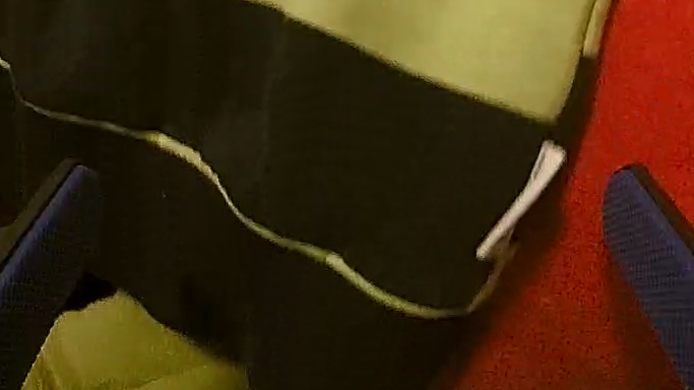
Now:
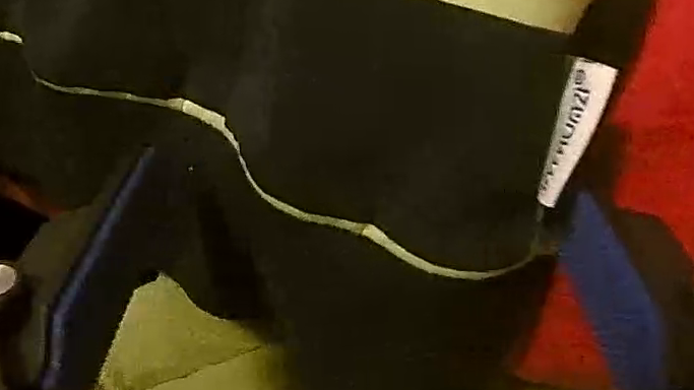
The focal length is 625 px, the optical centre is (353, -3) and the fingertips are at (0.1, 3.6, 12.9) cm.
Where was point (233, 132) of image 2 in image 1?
[212, 168]
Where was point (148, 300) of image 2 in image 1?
[102, 314]
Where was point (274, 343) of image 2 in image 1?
[226, 360]
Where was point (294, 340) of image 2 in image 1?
[249, 357]
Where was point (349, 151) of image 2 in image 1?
[330, 197]
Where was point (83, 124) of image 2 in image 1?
[57, 148]
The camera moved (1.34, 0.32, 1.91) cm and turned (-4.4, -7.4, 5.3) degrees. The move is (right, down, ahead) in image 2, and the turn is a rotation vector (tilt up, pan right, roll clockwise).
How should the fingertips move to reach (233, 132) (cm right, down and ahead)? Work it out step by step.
In image 1: (212, 168)
Lens distortion: small
Corrected for the turn = (212, 168) rotated by (4.4, 7.4, -5.3) degrees = (310, 123)
Shift in x = 310 - 233 = 77 px
Pixels from centre = 310 - 353 = -43 px
Depth = (focal length * move right - pixels from centre * move ahead) / shift = (625 * 1.34 - (-43) * 1.91) / 77 = (837.5 - (-82.13)) / 77 = 919.63 / 77 = 11.9 cm
Right of the camera ≈ -2.4 cm
Down from the camera ≈ 2.7 cm
Offset = (right, down, depth) - fingertips = (-2.4, 2.7, 11.9) - (0.1, 3.6, 12.9) = (-2.5, -0.9, -1.0) cm
Would the fingertips close on that exact spot? maybe
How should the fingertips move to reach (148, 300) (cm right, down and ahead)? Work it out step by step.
In image 1: (102, 314)
Lens distortion: too large to triangulate
Estimated depth ≈ 15.0 cm
Right of the camera ≈ -5.6 cm
Down from the camera ≈ 8.3 cm
Offset = (right, down, depth) - fingertips = (-5.6, 8.3, 15.0) - (0.1, 3.6, 12.9) = (-5.7, 4.7, 2.1) cm
Would the fingertips close on that exact spot? no
